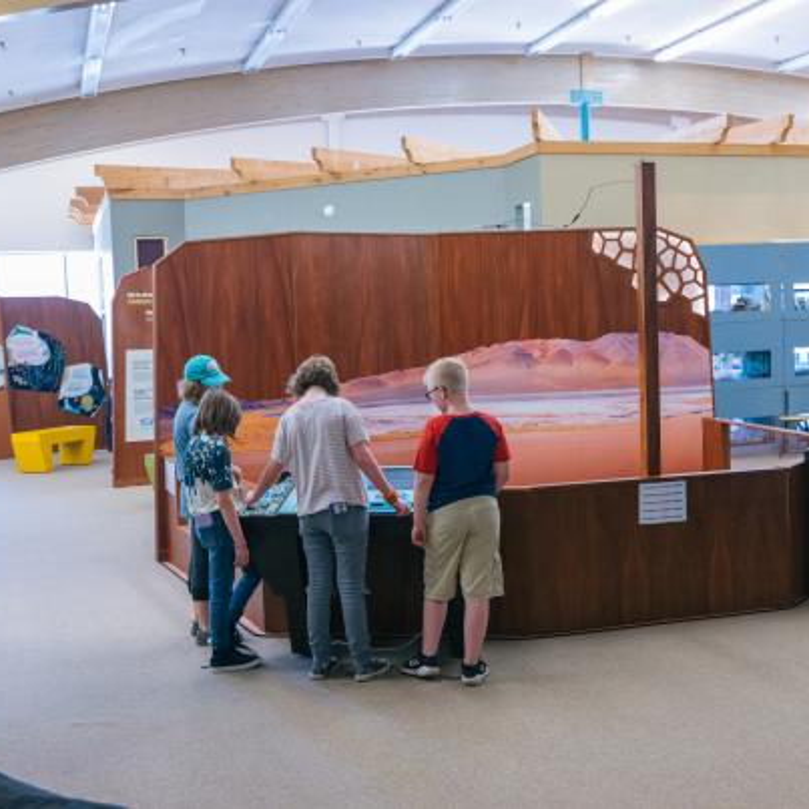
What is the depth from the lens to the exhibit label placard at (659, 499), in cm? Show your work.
Edge pixels: (637, 502), (687, 502)
Physical size across the view ≈ 25.8 cm
Apparent size = 687 - 637 = 50 px
Focal length ≈ 1160 px
Depth = focal length × physical size / apparent size = 1160 × 25.8 / 50 = 598.6 cm
